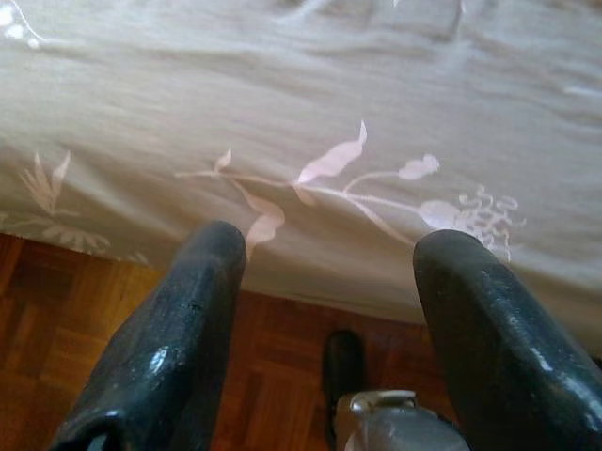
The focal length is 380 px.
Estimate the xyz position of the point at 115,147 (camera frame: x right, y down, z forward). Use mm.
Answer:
(-153, -65, 308)

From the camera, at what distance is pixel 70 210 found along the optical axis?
0.339 meters

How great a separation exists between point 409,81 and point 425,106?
2.6 centimetres

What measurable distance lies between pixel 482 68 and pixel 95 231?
1.250 feet

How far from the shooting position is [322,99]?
0.301 metres

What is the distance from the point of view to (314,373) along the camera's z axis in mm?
687

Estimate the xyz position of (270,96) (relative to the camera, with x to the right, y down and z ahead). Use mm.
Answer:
(-25, -105, 304)

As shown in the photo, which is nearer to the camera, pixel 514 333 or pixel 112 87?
pixel 514 333

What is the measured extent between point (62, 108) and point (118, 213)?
0.100 metres

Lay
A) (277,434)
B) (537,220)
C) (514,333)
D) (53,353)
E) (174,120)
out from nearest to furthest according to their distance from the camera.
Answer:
(514,333), (537,220), (174,120), (277,434), (53,353)

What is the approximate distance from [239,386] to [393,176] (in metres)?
0.563

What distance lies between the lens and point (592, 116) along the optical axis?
0.279 meters

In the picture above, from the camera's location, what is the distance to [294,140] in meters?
0.295

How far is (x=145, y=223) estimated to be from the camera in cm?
32.8

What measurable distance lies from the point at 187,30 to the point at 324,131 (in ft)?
0.497

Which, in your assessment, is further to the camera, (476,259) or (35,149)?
(35,149)

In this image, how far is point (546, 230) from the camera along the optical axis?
268mm

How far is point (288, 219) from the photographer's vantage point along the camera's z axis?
296 mm

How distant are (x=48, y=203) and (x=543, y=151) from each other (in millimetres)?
417

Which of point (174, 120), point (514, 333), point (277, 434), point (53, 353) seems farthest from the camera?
point (53, 353)

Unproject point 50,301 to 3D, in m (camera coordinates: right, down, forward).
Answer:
(-0.540, 0.163, 0.803)

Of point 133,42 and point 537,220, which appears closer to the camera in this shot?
point 537,220

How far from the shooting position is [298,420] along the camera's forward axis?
681 mm
